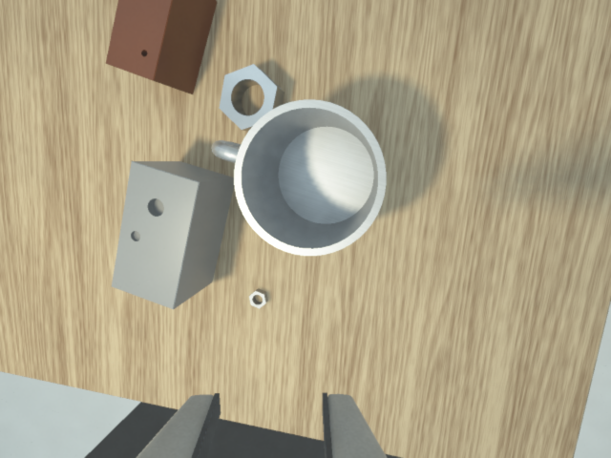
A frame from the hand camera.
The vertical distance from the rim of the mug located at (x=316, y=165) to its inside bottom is 65 mm.
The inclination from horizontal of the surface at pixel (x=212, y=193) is 90°.
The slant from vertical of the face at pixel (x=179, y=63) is 0°.
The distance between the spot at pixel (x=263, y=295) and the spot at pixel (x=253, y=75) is 163 mm.
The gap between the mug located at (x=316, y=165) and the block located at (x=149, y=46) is 53 mm.
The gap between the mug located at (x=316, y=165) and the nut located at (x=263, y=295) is 65 mm.
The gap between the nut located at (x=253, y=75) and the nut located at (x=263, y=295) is 123 mm.
